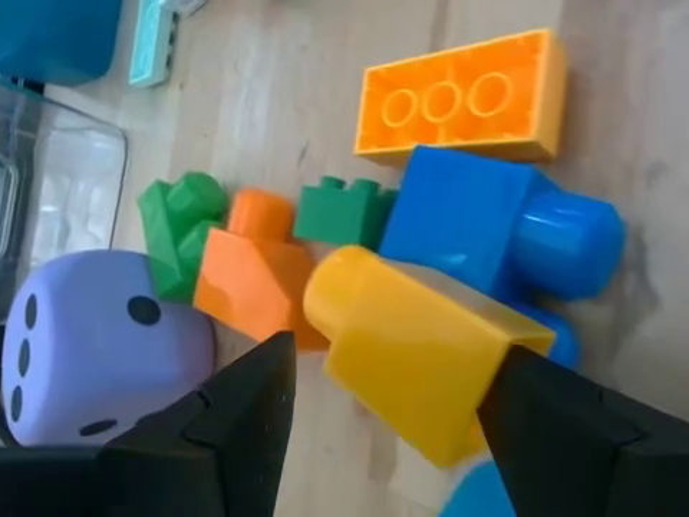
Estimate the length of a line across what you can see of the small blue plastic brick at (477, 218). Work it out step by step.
Real size ~ 6.1 cm
Endpoints: (400, 189), (614, 269)
Size in the image = sqrt((614 - 400)**2 + (269 - 189)**2) = 228 px
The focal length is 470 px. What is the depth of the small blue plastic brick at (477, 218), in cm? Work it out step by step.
Distance from the camera = focal length * real size / size in the image = 470 * 6.1 / 228 = 12.6 cm
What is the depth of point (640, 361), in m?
0.128
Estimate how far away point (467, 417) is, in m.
0.094
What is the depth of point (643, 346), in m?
0.128
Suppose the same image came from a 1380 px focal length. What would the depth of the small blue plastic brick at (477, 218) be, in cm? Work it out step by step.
Distance from the camera = focal length * real size / size in the image = 1380 * 6.1 / 228 = 36.9 cm
